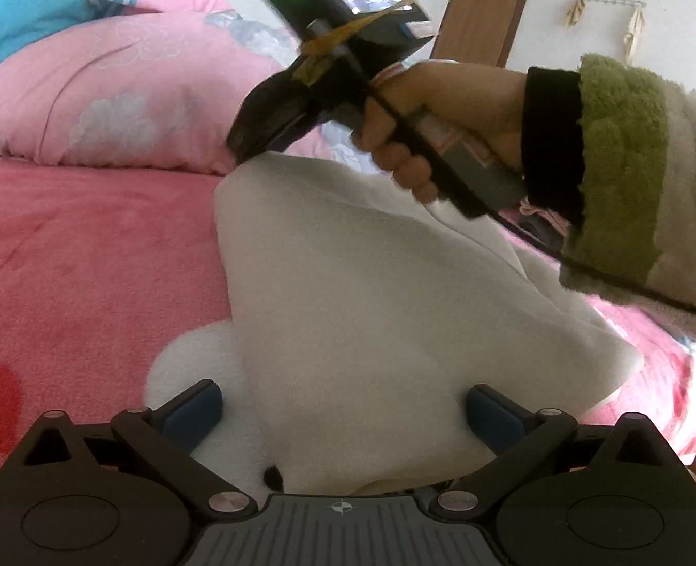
The extra depth of the brown door at (487, 16) over the red bed sheet at (58, 269) is 1896mm.
The pink floral quilt at (99, 104) lies at roughly 304mm from the camera.
In the depth comparison of the surface at (535, 445) and the cream garment at (384, 321), the closer one is the surface at (535, 445).
The red bed sheet at (58, 269) lies at a distance from the pink floral quilt at (99, 104) of about 243mm.
The distance from the camera to the surface at (339, 428) is 127mm.
